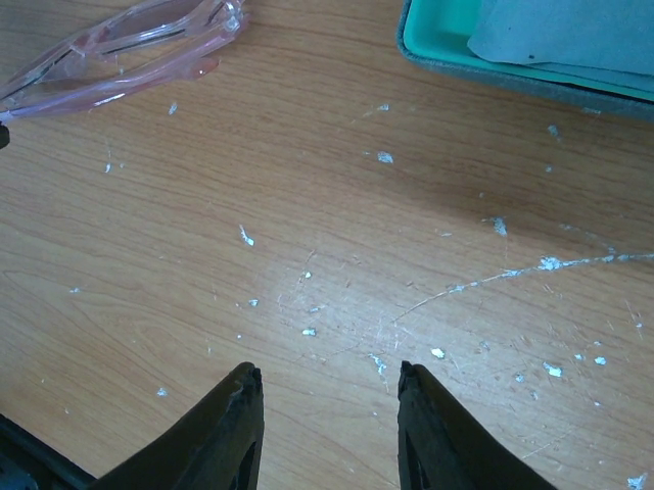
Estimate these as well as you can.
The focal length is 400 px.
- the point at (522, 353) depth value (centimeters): 14.7
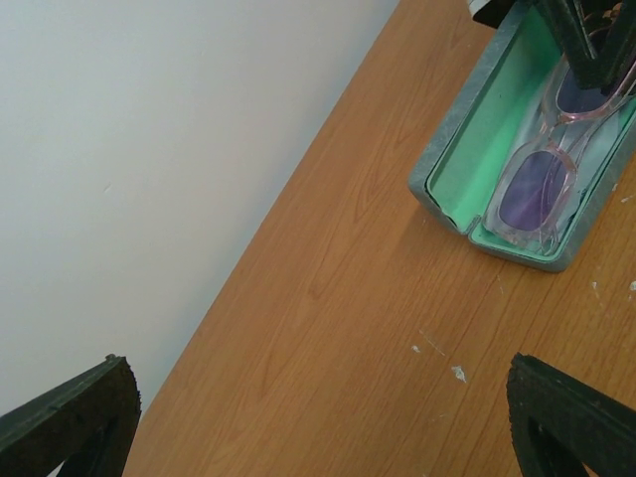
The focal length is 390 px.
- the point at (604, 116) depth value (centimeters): 24.0
